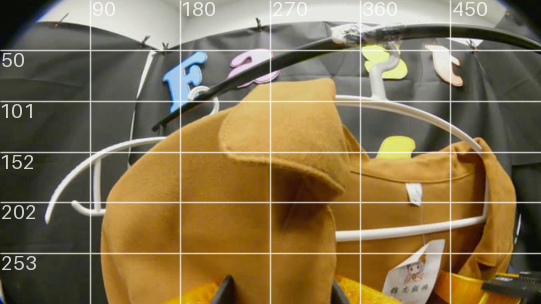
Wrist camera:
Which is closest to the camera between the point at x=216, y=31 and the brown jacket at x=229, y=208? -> The brown jacket at x=229, y=208.
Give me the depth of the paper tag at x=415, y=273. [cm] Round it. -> ~11 centimetres.
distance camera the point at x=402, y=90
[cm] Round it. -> ~63 centimetres.
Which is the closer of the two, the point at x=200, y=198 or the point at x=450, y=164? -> The point at x=200, y=198.
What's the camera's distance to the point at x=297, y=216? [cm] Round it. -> ~8 centimetres.
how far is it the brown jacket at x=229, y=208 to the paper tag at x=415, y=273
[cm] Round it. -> ~16 centimetres.
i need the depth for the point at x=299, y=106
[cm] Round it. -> ~8 centimetres.
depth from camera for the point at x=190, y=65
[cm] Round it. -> ~88 centimetres.
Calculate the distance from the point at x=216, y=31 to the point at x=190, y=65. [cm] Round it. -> ~27 centimetres.
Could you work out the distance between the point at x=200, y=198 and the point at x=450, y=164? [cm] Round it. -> ~19 centimetres.
